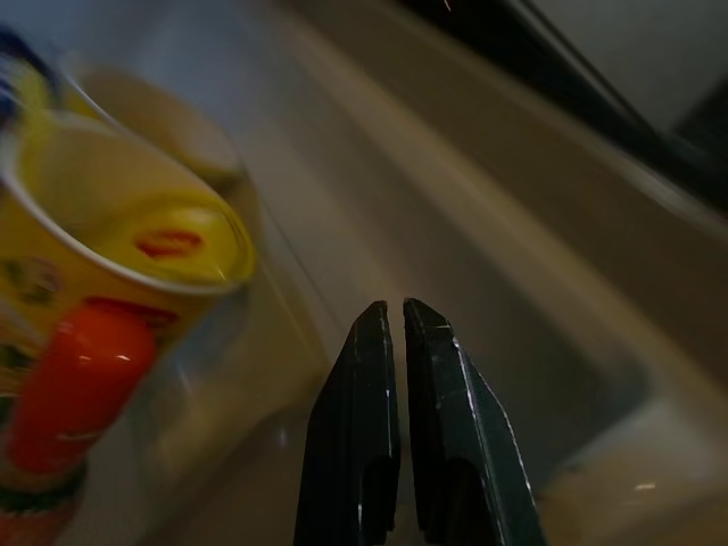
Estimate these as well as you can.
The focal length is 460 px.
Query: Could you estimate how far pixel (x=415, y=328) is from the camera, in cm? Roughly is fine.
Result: 9
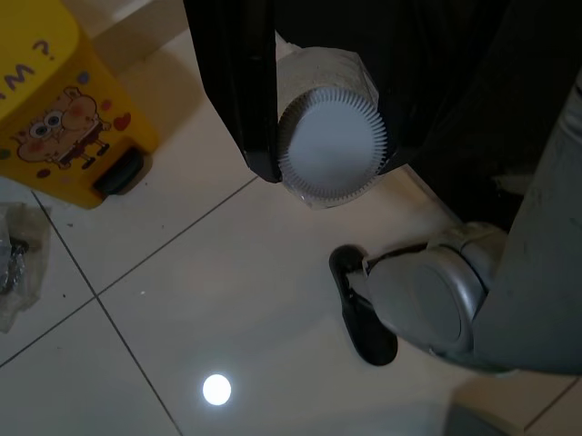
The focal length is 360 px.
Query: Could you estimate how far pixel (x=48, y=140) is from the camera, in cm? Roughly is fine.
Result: 43
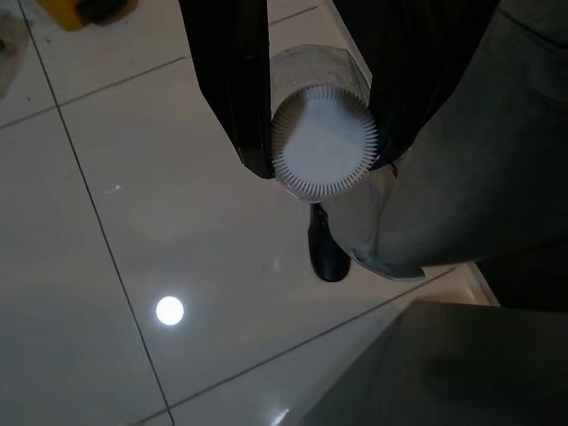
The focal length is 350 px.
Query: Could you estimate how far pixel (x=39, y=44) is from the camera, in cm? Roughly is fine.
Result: 64
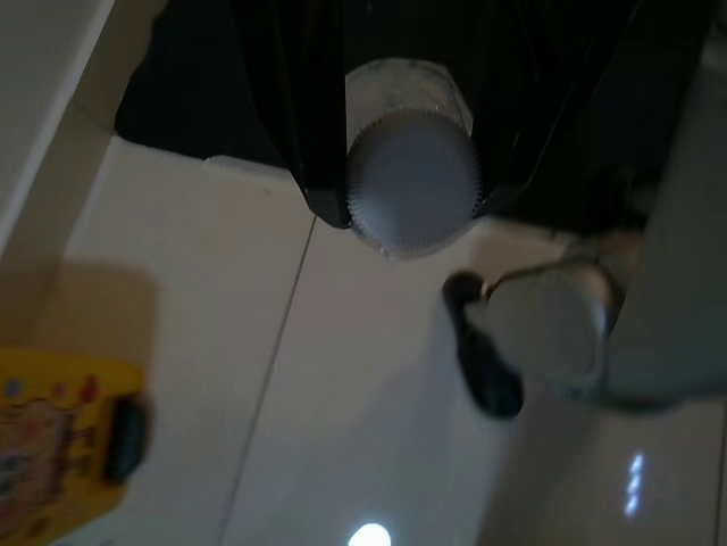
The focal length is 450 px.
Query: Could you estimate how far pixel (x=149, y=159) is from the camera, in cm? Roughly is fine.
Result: 64
